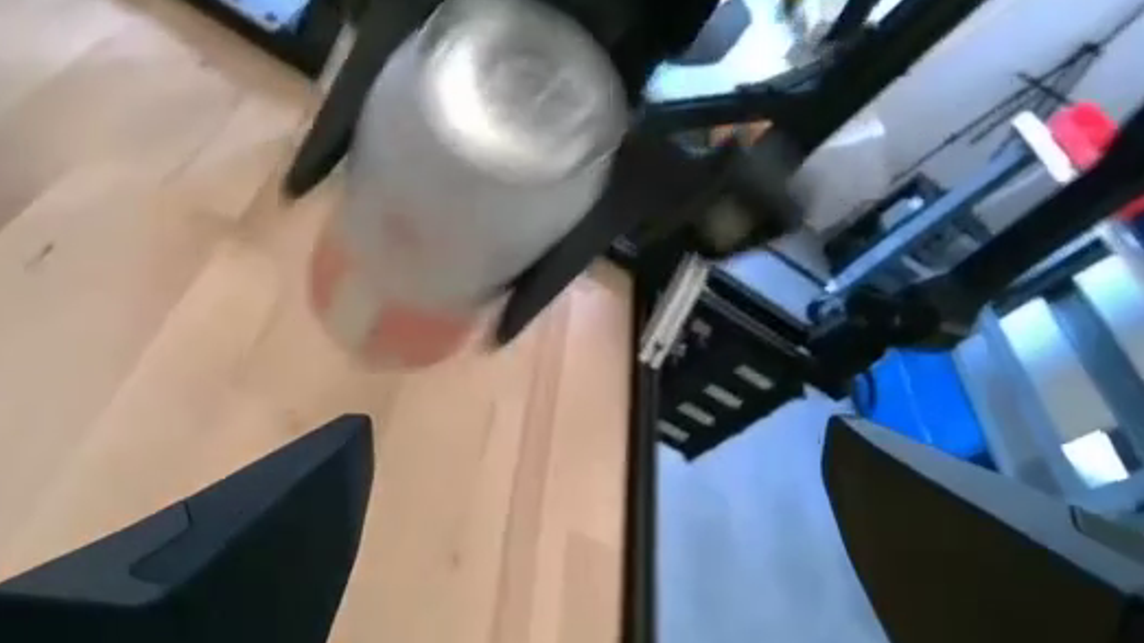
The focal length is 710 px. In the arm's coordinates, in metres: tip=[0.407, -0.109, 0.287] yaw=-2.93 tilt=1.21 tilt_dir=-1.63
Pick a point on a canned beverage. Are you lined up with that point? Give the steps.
Canned beverage: pixel (491, 125)
Spot straight below the gripper: below the picture
Gap right in the picture ≈ -0.019 m
Gap up in the picture ≈ 0.083 m
Picture right, in the arm's axes = (cos(yaw), sin(yaw)) = (cos(-2.93), sin(-2.93)) = (-0.978, -0.210)
Picture up, in the arm's axes = (-sin(yaw), cos(yaw)) = (0.210, -0.978)
Move = gap right × picture right + gap up × picture up = -0.019 × (-0.978, -0.210) + 0.083 × (0.210, -0.978) = (0.036, -0.077) m
Goal = tip + move = (0.407, -0.109) + (0.036, -0.077) = (0.443, -0.186) m
Length of the move = √(0.036² + (-0.077)²) = 0.085 m
Lined up (within 0.02 m)? 0.085 ≥ 0.02, so no
